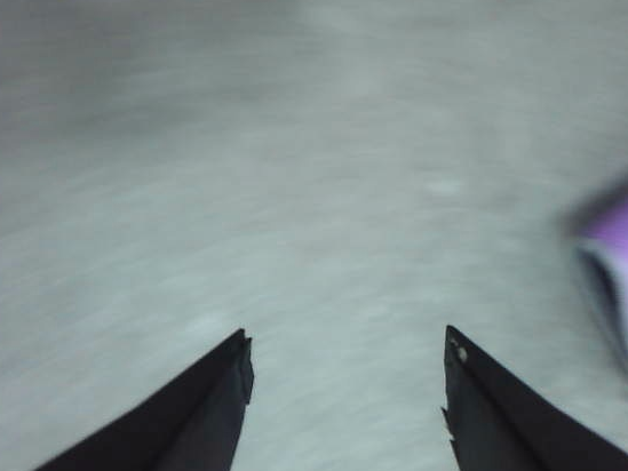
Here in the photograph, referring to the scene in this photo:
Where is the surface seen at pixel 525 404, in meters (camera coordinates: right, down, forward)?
(0.037, 0.029, 0.090)

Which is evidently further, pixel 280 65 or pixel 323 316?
pixel 323 316

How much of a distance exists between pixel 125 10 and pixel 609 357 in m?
0.278

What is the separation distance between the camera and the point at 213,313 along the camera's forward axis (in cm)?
23.8

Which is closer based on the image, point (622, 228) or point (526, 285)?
point (622, 228)

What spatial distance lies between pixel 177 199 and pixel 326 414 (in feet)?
0.426

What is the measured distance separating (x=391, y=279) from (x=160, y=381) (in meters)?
0.116

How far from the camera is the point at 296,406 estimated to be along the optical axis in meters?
0.260

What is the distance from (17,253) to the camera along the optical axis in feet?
0.721

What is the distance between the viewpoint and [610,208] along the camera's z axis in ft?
0.776

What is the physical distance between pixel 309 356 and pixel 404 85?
0.132 m

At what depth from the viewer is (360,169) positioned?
0.727 feet

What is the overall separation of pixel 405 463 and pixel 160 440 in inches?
9.02

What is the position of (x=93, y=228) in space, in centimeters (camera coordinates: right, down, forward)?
(-9.0, -0.3, 21.9)

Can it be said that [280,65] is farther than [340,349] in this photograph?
No

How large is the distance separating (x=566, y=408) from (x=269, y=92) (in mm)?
227

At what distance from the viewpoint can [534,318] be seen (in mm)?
256

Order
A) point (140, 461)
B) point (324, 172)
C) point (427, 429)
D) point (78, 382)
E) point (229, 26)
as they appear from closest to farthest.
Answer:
1. point (140, 461)
2. point (229, 26)
3. point (324, 172)
4. point (78, 382)
5. point (427, 429)

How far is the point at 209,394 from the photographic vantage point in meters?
0.095

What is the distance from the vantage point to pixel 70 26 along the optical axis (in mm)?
192

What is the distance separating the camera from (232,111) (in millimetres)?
208

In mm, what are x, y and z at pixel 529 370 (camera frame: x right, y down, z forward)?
(112, 70, 267)

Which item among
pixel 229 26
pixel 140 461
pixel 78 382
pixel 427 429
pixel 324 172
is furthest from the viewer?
pixel 427 429
